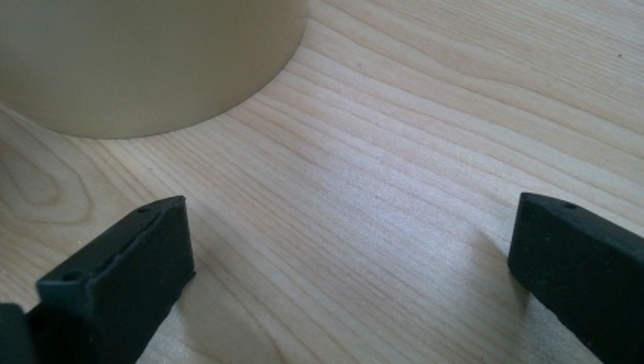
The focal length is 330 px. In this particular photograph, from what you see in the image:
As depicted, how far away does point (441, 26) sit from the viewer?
144 millimetres

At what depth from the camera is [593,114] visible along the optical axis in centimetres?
12.3

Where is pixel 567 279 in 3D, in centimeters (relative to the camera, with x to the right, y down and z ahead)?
(5.2, 2.0, 6.9)

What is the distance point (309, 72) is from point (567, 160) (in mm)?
99

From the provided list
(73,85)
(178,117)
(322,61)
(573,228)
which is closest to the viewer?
(573,228)

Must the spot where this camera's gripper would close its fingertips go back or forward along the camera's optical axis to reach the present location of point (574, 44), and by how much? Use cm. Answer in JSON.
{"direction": "forward", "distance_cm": 2.7}

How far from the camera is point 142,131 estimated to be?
0.375ft

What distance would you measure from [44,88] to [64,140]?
0.028 m

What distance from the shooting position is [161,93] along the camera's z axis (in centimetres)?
10.3

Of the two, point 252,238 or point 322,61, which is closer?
point 252,238

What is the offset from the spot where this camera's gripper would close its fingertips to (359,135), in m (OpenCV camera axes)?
(0.005, -0.025, 0.006)

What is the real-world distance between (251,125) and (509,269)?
0.096 meters

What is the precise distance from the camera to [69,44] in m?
0.082

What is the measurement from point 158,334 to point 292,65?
0.343 ft

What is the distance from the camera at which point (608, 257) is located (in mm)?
60

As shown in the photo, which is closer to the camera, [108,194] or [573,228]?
[573,228]

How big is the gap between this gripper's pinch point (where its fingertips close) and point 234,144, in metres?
0.045

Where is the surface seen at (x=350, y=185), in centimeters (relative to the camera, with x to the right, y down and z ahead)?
(1.0, 0.1, 10.9)

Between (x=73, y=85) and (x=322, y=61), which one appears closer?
(x=73, y=85)

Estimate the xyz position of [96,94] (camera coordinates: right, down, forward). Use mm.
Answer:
(-67, -26, 97)

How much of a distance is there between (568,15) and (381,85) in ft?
0.320

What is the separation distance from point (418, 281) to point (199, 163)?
3.16 inches

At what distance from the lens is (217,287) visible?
94 millimetres

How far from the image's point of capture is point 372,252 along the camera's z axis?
0.325 feet

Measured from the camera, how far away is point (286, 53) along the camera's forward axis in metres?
0.131

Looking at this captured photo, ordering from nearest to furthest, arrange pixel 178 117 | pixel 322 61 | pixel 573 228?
pixel 573 228, pixel 178 117, pixel 322 61

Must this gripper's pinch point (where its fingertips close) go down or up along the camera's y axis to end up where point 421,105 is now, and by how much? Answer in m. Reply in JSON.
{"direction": "up", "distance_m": 0.038}
